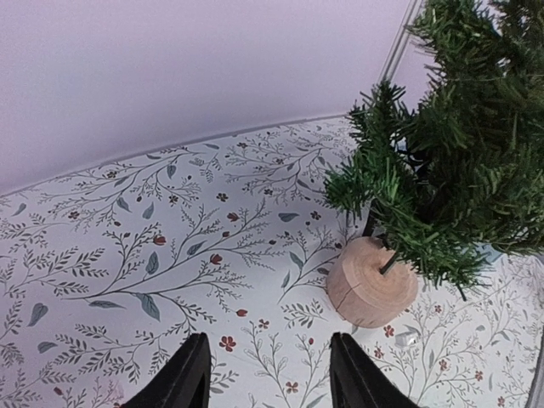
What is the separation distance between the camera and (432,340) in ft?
1.034

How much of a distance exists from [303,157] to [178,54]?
290 mm

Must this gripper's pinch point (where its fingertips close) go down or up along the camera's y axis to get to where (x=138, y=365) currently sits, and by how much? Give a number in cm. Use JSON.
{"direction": "down", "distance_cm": 10.6}

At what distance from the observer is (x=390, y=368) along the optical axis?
27.9 cm

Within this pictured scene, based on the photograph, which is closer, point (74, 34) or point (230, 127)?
point (74, 34)

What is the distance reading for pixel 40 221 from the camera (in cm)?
30.1

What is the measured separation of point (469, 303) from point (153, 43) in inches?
24.91

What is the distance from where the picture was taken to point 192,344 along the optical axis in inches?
3.24

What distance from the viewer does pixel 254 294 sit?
31.8cm

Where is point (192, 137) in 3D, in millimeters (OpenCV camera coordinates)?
(-144, -118, 523)

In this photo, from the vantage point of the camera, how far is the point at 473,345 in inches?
12.44

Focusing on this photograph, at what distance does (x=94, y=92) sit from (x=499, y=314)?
2.433 ft

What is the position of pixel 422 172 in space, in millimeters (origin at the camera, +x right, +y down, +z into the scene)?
(121, -21, 208)

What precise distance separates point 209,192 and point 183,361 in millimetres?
357

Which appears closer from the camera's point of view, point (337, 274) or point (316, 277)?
point (337, 274)

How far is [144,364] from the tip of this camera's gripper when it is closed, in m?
0.210

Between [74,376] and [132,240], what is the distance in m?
0.177

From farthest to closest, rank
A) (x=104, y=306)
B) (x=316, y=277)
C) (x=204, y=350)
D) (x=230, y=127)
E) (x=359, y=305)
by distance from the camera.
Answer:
1. (x=230, y=127)
2. (x=316, y=277)
3. (x=359, y=305)
4. (x=104, y=306)
5. (x=204, y=350)

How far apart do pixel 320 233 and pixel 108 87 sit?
1.239 feet

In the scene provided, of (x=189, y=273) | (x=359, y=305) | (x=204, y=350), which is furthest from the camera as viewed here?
(x=189, y=273)

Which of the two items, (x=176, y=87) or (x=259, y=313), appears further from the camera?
(x=176, y=87)

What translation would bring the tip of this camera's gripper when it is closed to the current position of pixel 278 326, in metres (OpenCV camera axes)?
(0.009, 0.086, 0.201)

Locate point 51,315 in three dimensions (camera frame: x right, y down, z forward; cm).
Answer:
(-23.0, 12.2, 22.9)

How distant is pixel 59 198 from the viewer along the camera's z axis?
336mm

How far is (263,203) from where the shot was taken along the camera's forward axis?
429 mm

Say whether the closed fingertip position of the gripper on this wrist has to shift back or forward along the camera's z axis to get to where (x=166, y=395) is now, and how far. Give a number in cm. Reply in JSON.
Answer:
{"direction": "back", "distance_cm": 3.7}

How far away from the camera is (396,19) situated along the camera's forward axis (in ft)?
2.145
